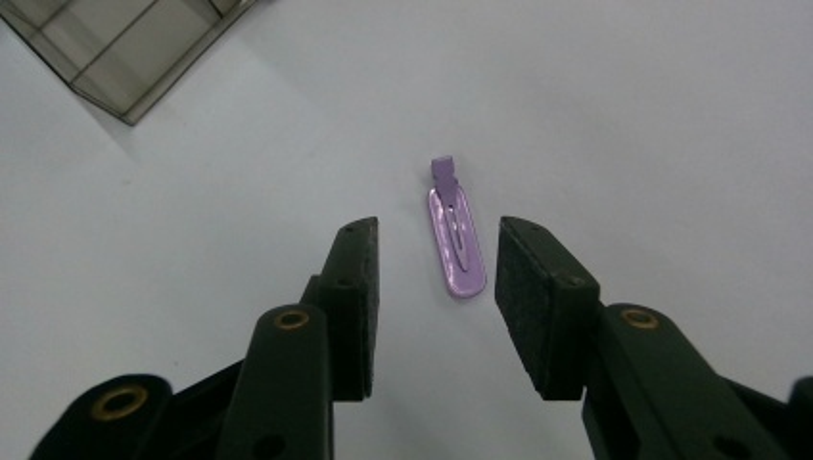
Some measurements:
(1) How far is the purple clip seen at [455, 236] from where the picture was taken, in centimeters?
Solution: Looks like 16 cm.
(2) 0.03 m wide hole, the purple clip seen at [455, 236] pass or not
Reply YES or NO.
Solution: YES
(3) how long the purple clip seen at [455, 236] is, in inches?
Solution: 2 in.
